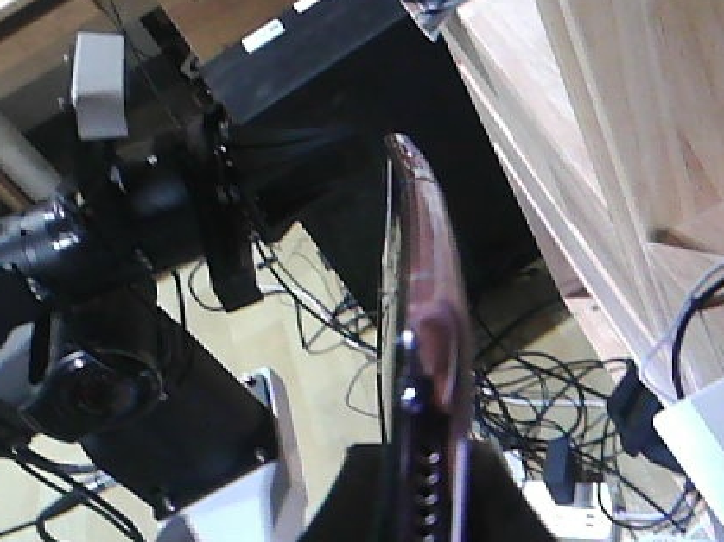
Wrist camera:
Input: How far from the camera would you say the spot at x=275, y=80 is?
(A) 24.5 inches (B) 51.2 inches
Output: (B)
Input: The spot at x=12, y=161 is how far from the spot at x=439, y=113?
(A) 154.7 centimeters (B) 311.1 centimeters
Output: (A)
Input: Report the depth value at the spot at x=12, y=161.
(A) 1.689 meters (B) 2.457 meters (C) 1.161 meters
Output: (B)
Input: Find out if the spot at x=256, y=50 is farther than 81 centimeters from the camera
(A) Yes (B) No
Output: (A)
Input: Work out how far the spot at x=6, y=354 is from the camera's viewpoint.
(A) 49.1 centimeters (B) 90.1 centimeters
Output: (A)
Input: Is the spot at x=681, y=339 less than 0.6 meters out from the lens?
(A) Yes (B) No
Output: (A)
